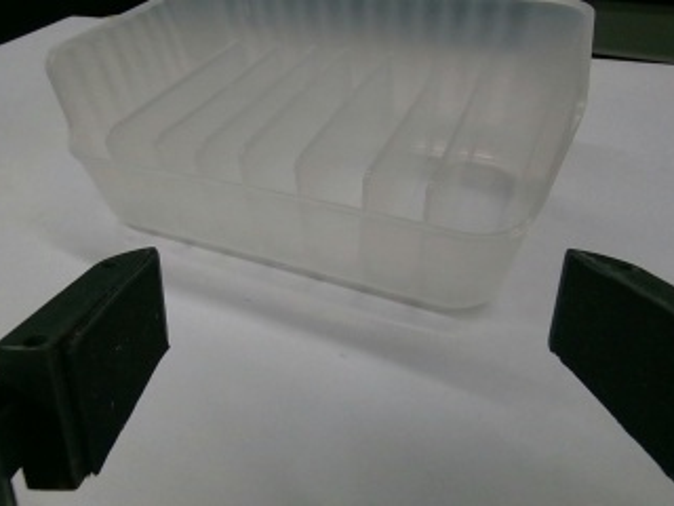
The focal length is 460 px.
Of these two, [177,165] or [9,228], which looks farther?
[9,228]

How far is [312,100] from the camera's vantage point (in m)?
0.246

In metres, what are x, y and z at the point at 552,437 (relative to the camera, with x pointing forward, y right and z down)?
(0.163, 0.075, 0.064)

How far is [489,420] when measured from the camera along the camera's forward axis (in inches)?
6.61

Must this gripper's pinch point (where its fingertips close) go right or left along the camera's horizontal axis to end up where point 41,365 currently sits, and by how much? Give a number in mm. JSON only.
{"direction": "left", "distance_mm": 43}

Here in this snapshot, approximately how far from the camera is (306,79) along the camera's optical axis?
0.287 m

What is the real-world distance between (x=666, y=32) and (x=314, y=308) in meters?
1.661

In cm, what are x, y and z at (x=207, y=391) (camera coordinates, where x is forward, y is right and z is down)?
(18.0, -5.2, 5.5)

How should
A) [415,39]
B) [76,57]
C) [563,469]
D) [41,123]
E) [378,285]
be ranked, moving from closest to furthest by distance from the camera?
[563,469] < [378,285] < [76,57] < [415,39] < [41,123]

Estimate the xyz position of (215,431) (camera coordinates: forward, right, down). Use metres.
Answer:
(0.168, -0.045, 0.066)

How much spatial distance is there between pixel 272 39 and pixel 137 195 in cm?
13.5

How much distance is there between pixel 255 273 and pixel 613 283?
16.9 cm

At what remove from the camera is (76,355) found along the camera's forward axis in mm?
63

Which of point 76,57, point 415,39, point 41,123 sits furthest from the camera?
point 41,123

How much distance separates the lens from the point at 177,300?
0.708 feet

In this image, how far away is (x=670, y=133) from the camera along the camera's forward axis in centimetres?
30.1

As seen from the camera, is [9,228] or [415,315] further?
[9,228]

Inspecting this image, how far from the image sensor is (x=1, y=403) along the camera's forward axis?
6.0cm

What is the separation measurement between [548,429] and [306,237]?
0.382ft

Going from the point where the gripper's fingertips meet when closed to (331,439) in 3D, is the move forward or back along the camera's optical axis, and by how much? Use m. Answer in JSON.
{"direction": "forward", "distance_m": 0.052}

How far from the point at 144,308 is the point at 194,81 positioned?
0.683 ft

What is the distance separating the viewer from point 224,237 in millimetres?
221

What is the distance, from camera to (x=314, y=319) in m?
0.204

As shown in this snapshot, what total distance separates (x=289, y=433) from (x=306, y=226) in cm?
8.1

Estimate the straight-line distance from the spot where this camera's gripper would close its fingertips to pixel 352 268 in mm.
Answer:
87

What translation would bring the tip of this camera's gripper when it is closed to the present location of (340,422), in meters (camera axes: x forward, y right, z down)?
(0.056, -0.003, 0.056)

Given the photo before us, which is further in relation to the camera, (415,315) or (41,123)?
(41,123)
